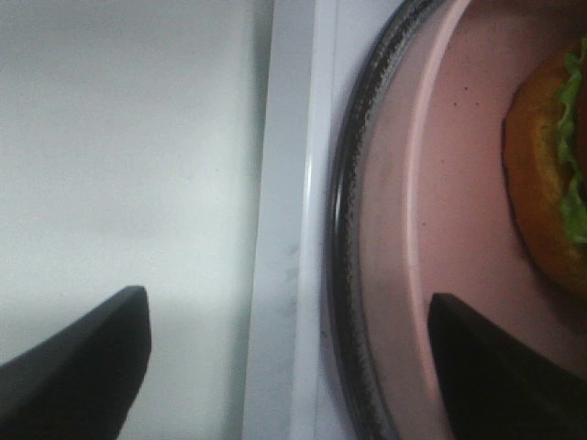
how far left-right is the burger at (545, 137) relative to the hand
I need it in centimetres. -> right 8.3
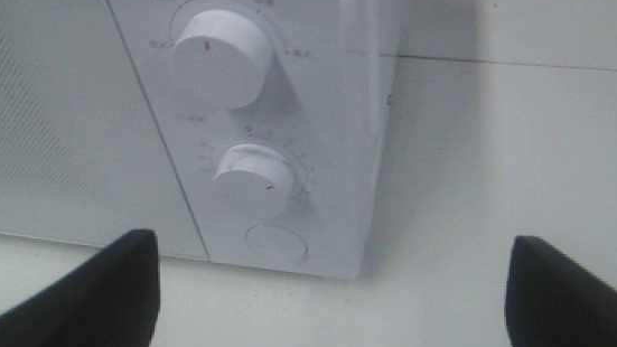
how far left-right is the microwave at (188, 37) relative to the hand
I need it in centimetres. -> left 5.2
